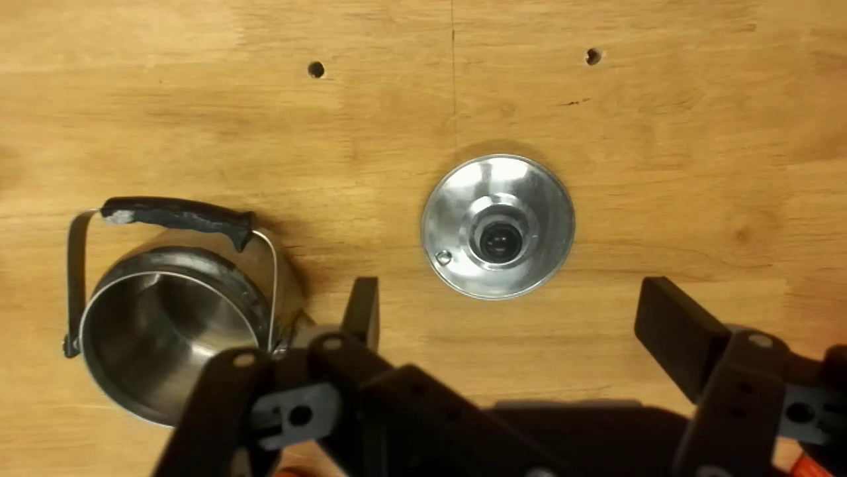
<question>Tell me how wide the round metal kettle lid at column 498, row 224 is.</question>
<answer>9.5 cm</answer>
